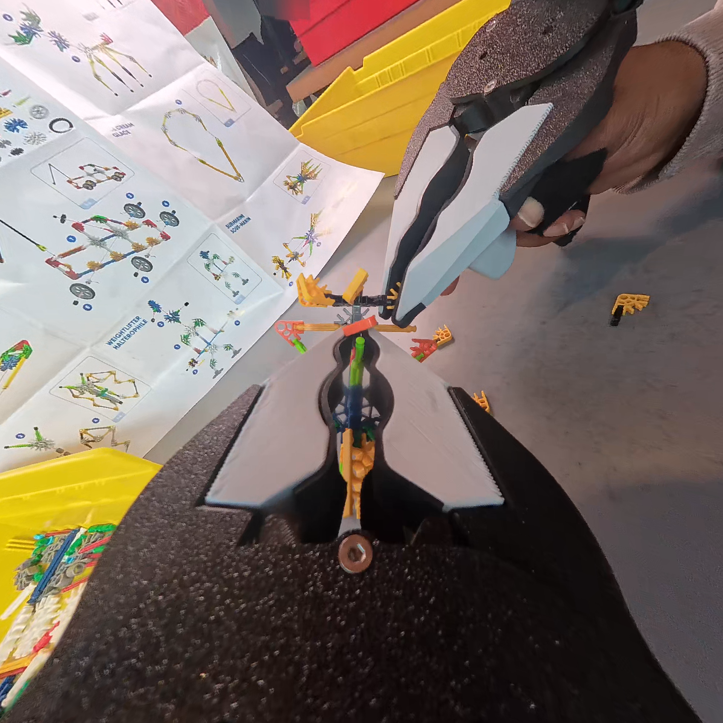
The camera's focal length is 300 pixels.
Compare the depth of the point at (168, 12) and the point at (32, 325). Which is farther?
The point at (168, 12)

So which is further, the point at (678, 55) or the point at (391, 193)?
The point at (391, 193)

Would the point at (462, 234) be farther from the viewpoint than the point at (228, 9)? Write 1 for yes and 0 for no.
0

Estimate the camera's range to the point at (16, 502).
24 centimeters

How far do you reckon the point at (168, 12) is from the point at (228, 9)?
366 centimeters

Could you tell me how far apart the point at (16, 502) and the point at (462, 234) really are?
38 centimeters

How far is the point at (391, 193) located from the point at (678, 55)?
31 centimeters

